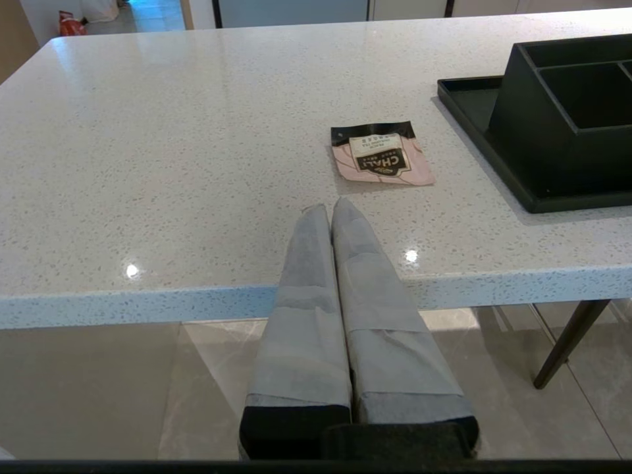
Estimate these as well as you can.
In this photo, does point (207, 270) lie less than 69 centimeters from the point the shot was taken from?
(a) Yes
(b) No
a
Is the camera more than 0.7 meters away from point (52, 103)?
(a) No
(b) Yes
a
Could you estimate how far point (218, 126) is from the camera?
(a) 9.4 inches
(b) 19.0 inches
b
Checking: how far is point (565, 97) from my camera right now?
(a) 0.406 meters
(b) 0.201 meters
a
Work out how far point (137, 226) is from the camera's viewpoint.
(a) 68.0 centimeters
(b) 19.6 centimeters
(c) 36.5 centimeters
c
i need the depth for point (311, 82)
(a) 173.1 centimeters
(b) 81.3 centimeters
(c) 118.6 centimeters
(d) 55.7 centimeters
d
